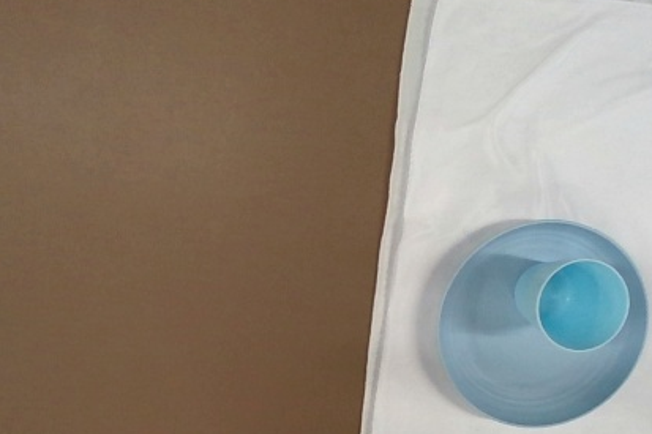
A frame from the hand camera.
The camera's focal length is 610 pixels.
### Which would you need a smaller bag to carry, the cup or the plate seen at (491, 352)?
the cup

### Comparing the plate seen at (491, 352) with the cup, is it an error to call the plate seen at (491, 352) the larger one?
no

### If the cup swapped spots with whatever lies at the centre of the frame, would the cup head right or left?
left

